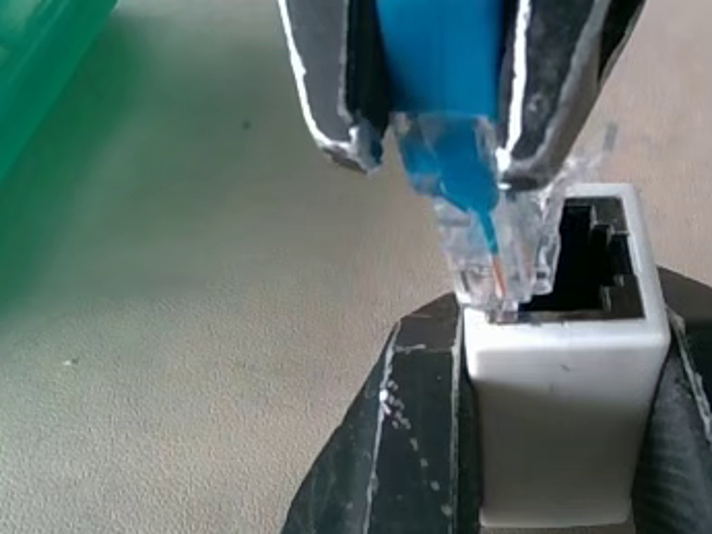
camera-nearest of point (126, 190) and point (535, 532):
Point (535, 532).
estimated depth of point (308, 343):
11.3 centimeters.
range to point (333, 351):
11.1 centimeters.
